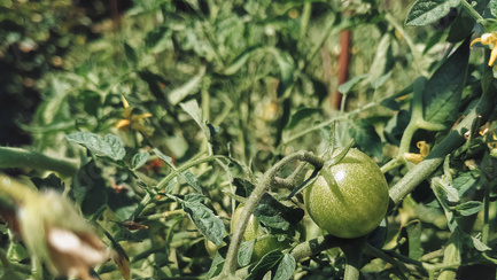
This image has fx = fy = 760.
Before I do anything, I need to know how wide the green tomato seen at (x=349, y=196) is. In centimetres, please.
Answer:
3.8 centimetres.
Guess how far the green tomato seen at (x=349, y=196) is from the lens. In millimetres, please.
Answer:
342 millimetres.
